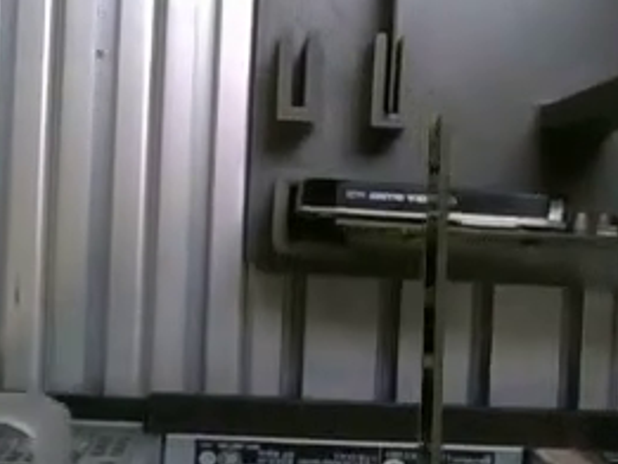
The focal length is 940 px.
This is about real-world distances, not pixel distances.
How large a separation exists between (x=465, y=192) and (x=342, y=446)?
0.121 meters

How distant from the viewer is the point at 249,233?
15.01 inches

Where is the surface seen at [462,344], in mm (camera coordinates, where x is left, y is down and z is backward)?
(-65, 47, -390)

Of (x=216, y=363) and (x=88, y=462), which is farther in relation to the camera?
(x=216, y=363)

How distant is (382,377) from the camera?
38.7cm

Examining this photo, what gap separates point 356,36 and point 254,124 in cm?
5.4

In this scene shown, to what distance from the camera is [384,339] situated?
38.8 cm

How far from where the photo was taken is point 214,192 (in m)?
0.382

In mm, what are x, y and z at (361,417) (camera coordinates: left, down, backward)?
(-21, 75, -371)

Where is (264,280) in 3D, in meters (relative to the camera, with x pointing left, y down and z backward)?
(0.018, 0.020, -0.384)

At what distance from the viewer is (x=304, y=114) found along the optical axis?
1.162 ft

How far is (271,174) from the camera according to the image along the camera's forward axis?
0.377m

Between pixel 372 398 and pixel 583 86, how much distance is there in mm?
157

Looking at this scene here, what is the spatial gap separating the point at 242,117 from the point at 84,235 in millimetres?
80

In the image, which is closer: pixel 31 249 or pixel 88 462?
pixel 88 462

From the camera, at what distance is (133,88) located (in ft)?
1.247

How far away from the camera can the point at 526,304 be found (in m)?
0.391

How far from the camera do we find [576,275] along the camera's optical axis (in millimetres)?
387

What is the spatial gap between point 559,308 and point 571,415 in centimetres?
4.6
